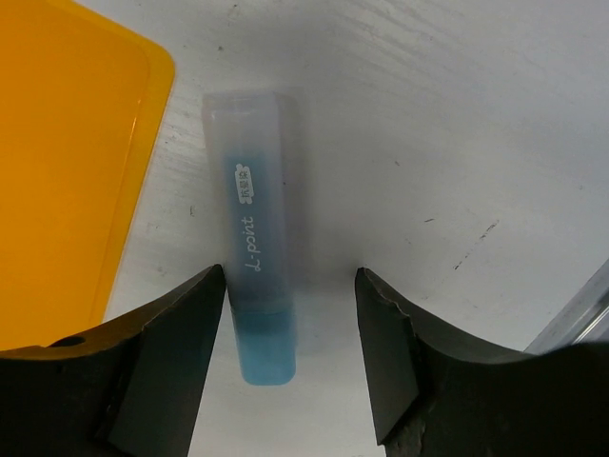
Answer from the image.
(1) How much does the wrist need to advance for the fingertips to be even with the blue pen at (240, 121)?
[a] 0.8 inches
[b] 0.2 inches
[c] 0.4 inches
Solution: a
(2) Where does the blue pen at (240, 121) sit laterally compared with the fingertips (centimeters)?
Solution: Left by 1.4 centimeters.
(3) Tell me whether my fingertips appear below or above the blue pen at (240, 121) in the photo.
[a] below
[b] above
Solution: a
